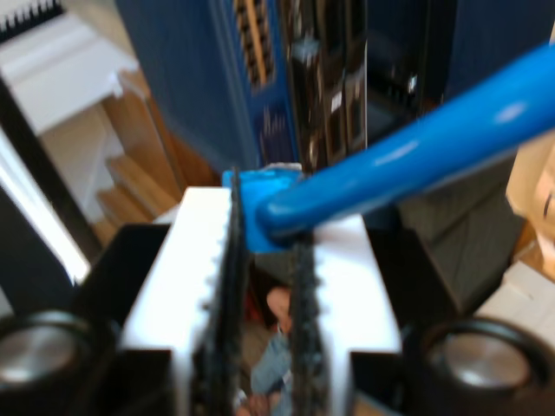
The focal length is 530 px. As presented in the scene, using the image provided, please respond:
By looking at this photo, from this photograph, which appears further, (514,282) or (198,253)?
(514,282)

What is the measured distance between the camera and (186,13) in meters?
0.428

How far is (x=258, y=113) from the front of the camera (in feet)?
1.465

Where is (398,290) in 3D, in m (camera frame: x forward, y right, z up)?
(0.078, 0.017, -0.013)

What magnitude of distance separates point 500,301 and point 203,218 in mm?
1886

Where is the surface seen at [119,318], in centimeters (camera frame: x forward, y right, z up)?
(7.3, -2.3, -1.5)

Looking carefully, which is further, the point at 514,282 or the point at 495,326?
the point at 514,282

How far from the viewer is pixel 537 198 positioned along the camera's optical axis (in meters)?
0.513

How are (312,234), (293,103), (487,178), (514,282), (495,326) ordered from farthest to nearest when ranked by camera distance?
(514,282) → (487,178) → (293,103) → (312,234) → (495,326)

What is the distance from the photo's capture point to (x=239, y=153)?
0.497 metres

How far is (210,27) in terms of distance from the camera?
1.328ft

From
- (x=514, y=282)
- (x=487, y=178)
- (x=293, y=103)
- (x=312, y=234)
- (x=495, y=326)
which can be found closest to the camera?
(x=495, y=326)

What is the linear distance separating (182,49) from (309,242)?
0.422 m

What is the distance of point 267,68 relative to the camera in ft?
1.391

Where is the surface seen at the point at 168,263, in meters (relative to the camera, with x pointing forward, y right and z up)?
(0.082, -0.018, -0.009)

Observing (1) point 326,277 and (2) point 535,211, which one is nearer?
(1) point 326,277

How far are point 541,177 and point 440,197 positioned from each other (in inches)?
25.56

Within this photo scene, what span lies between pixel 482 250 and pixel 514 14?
1068mm

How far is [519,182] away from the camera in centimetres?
52.2

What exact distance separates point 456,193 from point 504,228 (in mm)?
398

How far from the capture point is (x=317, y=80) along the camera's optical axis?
461mm

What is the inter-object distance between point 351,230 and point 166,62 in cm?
47.2

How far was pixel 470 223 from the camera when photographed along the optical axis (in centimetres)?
132.1
